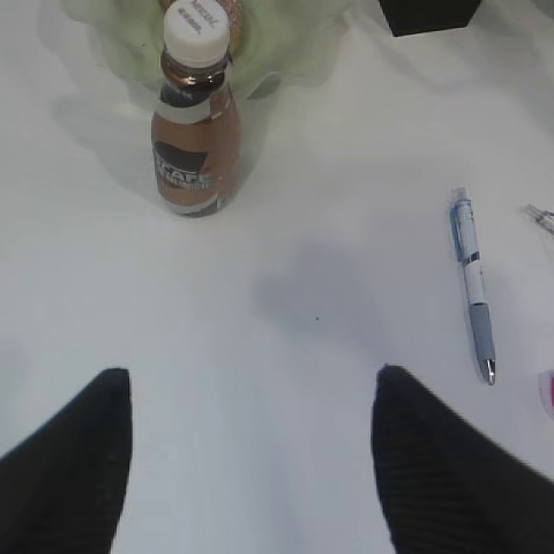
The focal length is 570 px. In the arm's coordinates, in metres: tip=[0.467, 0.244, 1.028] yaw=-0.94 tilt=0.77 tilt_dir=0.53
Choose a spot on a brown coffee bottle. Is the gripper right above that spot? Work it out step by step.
Brown coffee bottle: at (194, 120)
Going straight down, the gripper lands at: (207, 465)
Error right in the image ≈ -0.017 m
Error up in the image ≈ 0.176 m
Image right, in the arm's axes = (cos(yaw), sin(yaw)) = (cos(-0.94), sin(-0.94)) = (0.590, -0.808)
Image up, in the arm's axes = (-sin(yaw), cos(yaw)) = (0.808, 0.590)
Move = error right × image right + error up × image up = -0.017 × (0.590, -0.808) + 0.176 × (0.808, 0.590) = (0.132, 0.118) m
New position = tip + move = (0.467, 0.244) + (0.132, 0.118) = (0.599, 0.362) m
Length of the move = √(0.132² + 0.118²) = 0.177 m
Lined up (within 0.02 m)? 0.177 ≥ 0.02, so no
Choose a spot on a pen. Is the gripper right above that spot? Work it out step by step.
Pen: at (464, 225)
Going straight down, the gripper lands at: (207, 465)
Error right in the image ≈ 0.185 m
Error up in the image ≈ 0.170 m
Image right, in the arm's axes = (cos(yaw), sin(yaw)) = (cos(-0.94), sin(-0.94)) = (0.590, -0.808)
Image up, in the arm's axes = (-sin(yaw), cos(yaw)) = (0.808, 0.590)
Move = error right × image right + error up × image up = 0.185 × (0.590, -0.808) + 0.170 × (0.808, 0.590) = (0.247, -0.049) m
New position = tip + move = (0.467, 0.244) + (0.247, -0.049) = (0.714, 0.195) m
Length of the move = √(0.247² + (-0.049)²) = 0.252 m
Lined up (within 0.02 m)? 0.252 ≥ 0.02, so no
